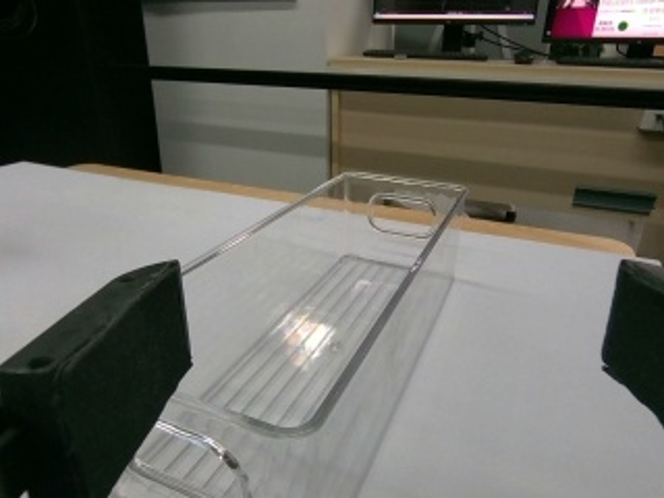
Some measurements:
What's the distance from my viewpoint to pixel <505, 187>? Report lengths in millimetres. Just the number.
1429
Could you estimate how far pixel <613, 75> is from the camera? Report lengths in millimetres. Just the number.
1151
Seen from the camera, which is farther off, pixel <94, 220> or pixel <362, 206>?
pixel <94, 220>
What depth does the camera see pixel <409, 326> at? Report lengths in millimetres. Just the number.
217
